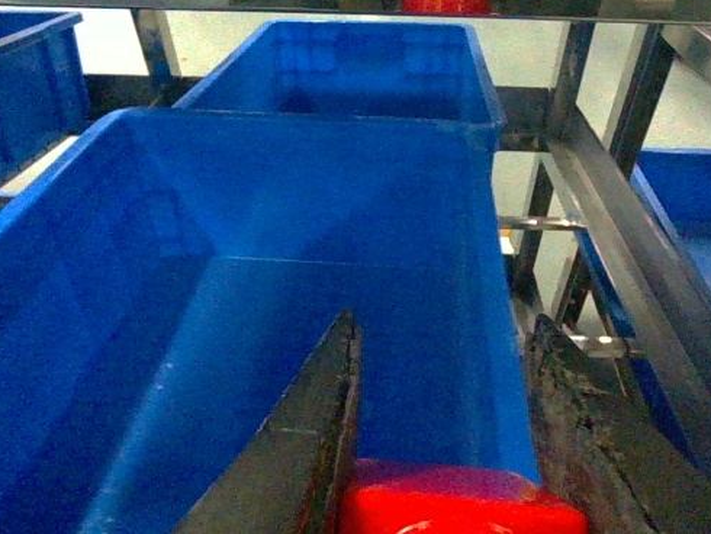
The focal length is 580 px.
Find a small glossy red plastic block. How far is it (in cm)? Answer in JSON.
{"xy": [460, 504], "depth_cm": 6.5}
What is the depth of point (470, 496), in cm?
6.6
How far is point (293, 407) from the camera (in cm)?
7.5
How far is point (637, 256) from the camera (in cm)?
65.0
